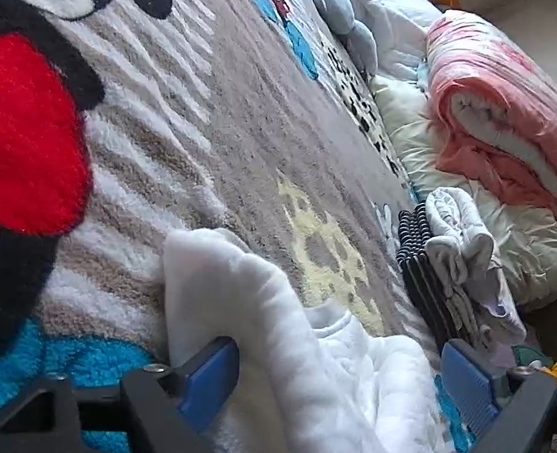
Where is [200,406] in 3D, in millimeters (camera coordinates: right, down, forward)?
(-20, 44, 106)

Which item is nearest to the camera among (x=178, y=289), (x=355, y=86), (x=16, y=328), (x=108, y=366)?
(x=16, y=328)

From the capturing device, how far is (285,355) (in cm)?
13.0

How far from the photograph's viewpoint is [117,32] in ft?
0.628

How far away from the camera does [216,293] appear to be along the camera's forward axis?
0.471 ft

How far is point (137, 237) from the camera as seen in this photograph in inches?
6.08

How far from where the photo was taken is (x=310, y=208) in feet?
1.108

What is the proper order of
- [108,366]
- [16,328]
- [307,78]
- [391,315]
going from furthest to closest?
[307,78], [391,315], [108,366], [16,328]

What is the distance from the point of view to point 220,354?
0.128m

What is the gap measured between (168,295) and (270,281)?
0.112 feet

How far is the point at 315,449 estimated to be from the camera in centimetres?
11.3

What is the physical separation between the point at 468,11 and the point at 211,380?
6.652 feet

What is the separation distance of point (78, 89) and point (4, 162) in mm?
52

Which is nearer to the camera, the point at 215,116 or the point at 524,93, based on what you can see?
the point at 215,116

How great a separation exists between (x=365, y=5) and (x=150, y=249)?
45.94 inches

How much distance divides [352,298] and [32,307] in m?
0.263

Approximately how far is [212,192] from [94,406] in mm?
135

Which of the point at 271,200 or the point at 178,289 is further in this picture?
the point at 271,200

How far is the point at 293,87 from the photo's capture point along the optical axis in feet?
1.409

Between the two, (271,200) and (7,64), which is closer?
(7,64)

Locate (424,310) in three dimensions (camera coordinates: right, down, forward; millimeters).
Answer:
(173, 100, 521)

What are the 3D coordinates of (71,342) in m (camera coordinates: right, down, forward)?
(-0.057, 0.030, 0.112)

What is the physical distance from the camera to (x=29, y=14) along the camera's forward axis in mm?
142
